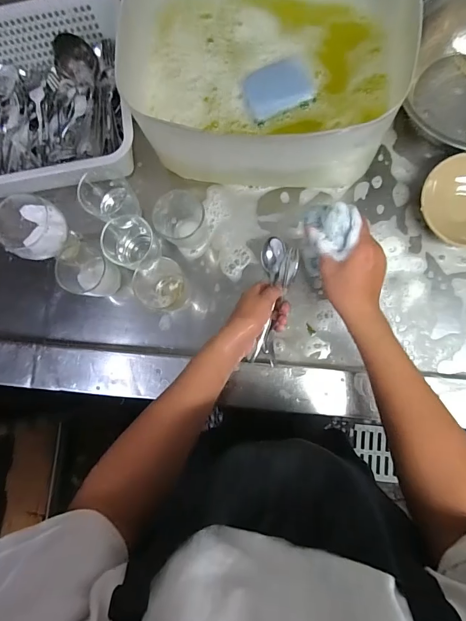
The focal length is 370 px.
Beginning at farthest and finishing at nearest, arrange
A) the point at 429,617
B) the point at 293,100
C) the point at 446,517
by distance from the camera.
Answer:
1. the point at 293,100
2. the point at 446,517
3. the point at 429,617

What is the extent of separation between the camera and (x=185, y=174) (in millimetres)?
619

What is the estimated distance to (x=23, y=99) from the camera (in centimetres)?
64.2

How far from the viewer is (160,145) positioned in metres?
0.565

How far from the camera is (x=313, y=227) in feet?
1.601

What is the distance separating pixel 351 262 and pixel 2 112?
2.066 feet

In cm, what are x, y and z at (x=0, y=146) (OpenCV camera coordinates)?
(-39.4, -27.8, 64.1)

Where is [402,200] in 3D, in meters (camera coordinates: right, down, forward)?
(0.277, -0.179, 0.601)

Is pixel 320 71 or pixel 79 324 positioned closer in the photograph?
pixel 320 71

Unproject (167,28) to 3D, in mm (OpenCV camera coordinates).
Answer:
(-99, -426, 568)

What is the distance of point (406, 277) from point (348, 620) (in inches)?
19.00

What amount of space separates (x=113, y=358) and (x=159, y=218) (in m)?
0.242

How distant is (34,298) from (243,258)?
366 mm

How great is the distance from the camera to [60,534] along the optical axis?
1.084ft

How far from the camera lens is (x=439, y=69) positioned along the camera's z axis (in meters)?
0.611

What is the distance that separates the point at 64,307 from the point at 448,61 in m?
0.778

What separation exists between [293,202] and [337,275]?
0.220 meters

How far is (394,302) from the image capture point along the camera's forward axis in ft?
1.900

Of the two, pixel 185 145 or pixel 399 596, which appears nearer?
pixel 399 596

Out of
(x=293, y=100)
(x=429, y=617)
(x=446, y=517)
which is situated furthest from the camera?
(x=293, y=100)

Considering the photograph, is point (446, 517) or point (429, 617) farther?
point (446, 517)

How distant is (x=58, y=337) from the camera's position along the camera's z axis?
64.3cm

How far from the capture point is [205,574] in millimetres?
249
